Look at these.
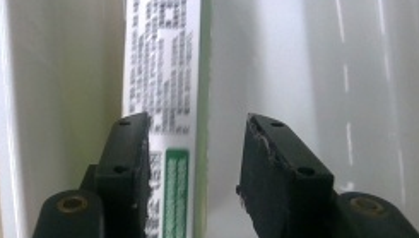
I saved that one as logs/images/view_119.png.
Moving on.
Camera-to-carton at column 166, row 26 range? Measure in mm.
The depth is 134 millimetres.
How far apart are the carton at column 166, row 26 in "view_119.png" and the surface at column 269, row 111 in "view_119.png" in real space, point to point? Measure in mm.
Around 114 millimetres.
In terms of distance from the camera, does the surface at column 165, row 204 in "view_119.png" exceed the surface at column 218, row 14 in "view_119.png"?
no
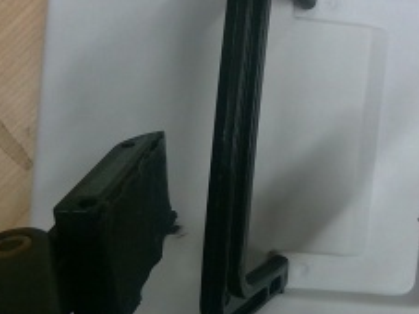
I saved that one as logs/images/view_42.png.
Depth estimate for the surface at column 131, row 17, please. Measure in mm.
144 millimetres, roughly.
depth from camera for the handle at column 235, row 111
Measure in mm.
Its depth is about 93 millimetres.
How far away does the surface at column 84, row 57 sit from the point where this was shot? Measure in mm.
The depth is 147 millimetres.
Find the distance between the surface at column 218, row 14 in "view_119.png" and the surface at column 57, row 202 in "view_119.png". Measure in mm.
Close to 186 millimetres.
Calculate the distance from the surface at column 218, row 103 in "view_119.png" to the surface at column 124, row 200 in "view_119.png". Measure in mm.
About 160 millimetres.
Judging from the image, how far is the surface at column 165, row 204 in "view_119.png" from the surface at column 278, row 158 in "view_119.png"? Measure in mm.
About 49 millimetres.
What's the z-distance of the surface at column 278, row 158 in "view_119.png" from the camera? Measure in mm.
Around 86 millimetres.
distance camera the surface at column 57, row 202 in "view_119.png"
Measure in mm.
Looks like 69 millimetres.
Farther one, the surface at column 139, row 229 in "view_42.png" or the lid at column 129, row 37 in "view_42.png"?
The lid at column 129, row 37 in "view_42.png" lies farther out.
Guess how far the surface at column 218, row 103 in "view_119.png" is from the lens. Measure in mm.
Close to 231 millimetres.
